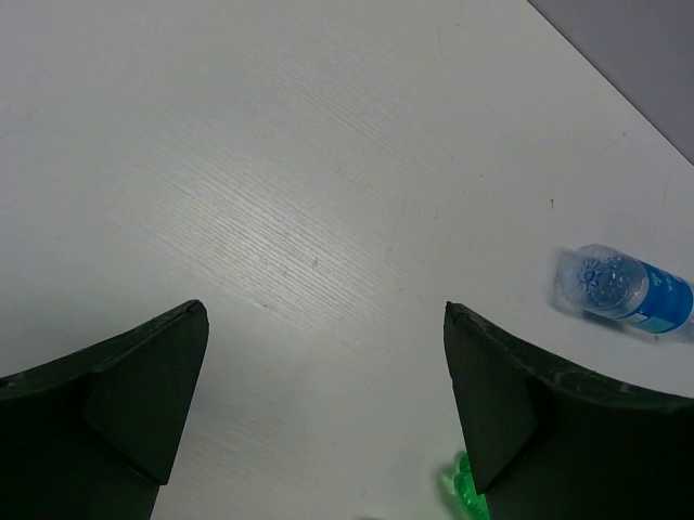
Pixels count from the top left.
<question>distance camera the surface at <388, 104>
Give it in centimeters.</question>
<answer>37.1 centimeters</answer>
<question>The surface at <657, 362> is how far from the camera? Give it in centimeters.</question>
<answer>47.1 centimeters</answer>
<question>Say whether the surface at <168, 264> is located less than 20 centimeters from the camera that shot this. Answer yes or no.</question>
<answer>No</answer>
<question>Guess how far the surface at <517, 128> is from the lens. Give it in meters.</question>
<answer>0.419 meters</answer>
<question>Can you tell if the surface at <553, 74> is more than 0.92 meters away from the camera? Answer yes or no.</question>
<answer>No</answer>
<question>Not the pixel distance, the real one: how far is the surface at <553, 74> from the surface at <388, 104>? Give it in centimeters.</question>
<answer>20.2 centimeters</answer>
